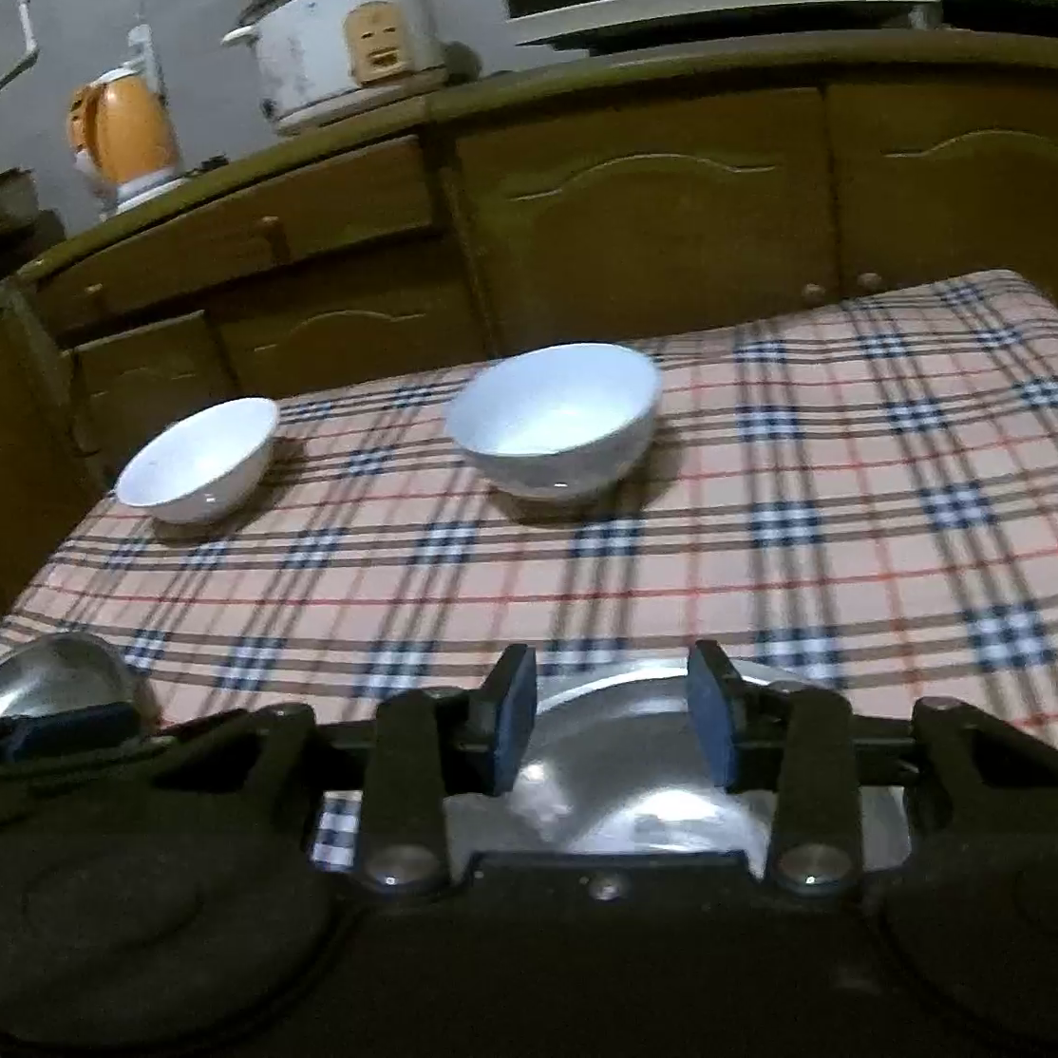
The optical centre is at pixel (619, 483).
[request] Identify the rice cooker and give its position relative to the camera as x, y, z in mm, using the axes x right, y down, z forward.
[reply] (-328, -556, 699)
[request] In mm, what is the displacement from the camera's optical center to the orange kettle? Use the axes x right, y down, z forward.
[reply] (-727, -531, 768)
